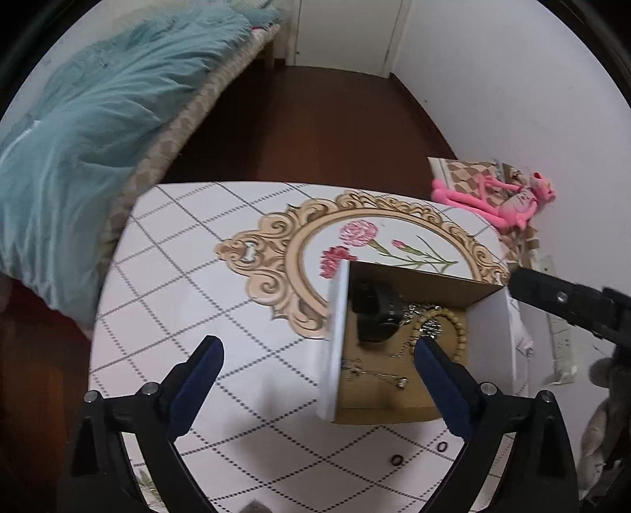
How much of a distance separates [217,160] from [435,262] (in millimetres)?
994

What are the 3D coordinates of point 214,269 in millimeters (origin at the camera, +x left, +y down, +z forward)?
(108, 1, 240)

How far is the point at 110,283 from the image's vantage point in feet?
0.697

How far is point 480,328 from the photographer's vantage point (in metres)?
0.218

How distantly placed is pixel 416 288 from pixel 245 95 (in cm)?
161.2

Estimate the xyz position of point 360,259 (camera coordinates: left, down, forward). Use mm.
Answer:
(-48, -9, 266)

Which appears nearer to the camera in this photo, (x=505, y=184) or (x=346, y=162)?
(x=505, y=184)

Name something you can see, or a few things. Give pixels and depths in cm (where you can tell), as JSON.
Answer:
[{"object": "black watch", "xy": [375, 312], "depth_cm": 17.5}, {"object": "teal duvet", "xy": [79, 138]}, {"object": "white patterned table", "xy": [197, 284], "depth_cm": 23.0}, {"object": "wooden bead bracelet", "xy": [454, 328]}, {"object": "open cardboard box", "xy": [335, 339], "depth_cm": 15.6}, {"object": "pink plush toy", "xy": [493, 197], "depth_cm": 69.6}]

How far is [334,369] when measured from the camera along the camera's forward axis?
14.7 cm

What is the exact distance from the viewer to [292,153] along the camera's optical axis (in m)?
0.988

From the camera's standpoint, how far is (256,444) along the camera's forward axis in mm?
172

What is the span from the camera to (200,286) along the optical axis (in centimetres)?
23.0

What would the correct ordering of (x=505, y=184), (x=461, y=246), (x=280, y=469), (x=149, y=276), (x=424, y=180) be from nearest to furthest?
(x=280, y=469) < (x=149, y=276) < (x=461, y=246) < (x=505, y=184) < (x=424, y=180)

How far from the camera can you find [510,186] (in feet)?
2.004

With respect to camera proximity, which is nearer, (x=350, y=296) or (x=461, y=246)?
(x=350, y=296)

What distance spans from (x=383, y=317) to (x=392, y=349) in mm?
81

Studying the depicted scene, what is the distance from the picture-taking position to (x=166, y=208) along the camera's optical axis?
0.873 ft

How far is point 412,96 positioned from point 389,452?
197.6 cm
